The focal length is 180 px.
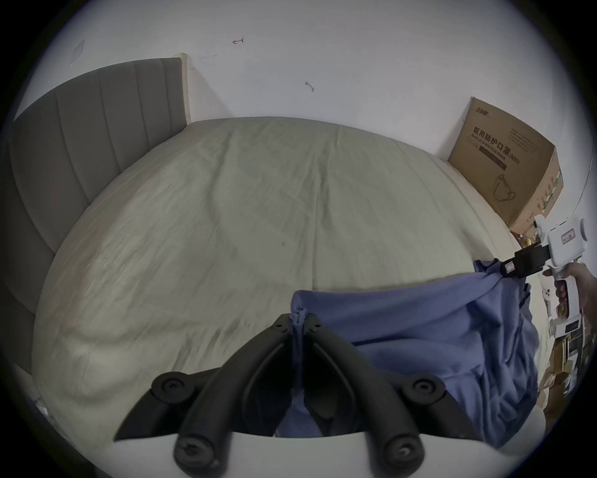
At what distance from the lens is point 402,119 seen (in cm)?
67.0

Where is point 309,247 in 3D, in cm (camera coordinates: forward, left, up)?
(20.8, -1.3, -0.9)

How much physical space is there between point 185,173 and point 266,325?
0.332m

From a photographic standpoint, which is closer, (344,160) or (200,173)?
(200,173)

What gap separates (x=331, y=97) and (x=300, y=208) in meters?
0.729

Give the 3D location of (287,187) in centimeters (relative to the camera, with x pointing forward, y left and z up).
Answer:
(28.4, 1.9, 8.6)

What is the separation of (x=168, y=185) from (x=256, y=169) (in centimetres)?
17.7

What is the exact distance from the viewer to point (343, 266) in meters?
0.195

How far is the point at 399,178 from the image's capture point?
379 mm

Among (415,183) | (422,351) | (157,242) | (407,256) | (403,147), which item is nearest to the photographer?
(422,351)

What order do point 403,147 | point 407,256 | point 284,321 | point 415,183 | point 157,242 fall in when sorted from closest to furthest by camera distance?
point 284,321 < point 157,242 < point 407,256 < point 415,183 < point 403,147

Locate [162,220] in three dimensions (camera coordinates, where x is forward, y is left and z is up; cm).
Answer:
(21.0, 20.2, 2.9)

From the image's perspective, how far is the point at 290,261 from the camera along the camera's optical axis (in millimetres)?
192

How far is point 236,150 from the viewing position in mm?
377

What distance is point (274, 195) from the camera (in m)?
0.266

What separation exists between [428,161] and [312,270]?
793 mm

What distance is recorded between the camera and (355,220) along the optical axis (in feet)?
0.817

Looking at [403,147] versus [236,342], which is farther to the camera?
[403,147]

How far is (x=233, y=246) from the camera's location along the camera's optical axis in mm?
196

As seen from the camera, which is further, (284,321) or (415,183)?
(415,183)

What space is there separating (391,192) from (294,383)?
358 millimetres

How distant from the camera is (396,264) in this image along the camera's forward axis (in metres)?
0.205

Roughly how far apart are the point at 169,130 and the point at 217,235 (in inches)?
26.90
